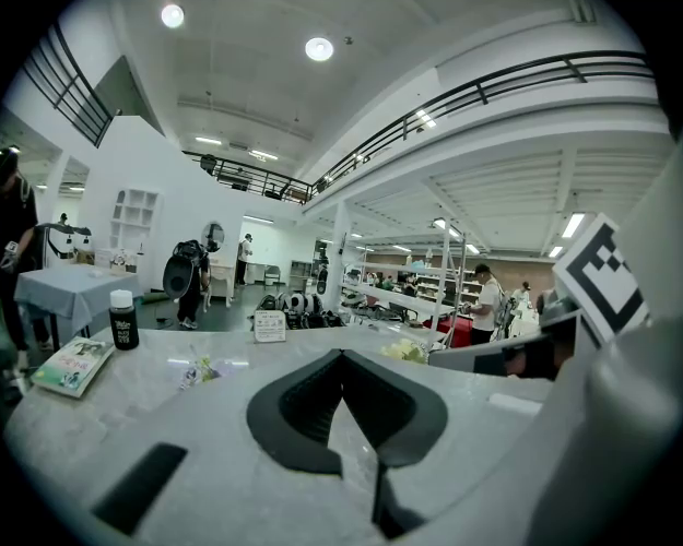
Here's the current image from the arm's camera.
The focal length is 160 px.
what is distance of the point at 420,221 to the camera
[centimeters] 409.6 centimeters
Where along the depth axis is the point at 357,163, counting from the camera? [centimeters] 326.5 centimeters
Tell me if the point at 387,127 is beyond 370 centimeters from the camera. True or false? False
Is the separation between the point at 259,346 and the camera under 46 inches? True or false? True
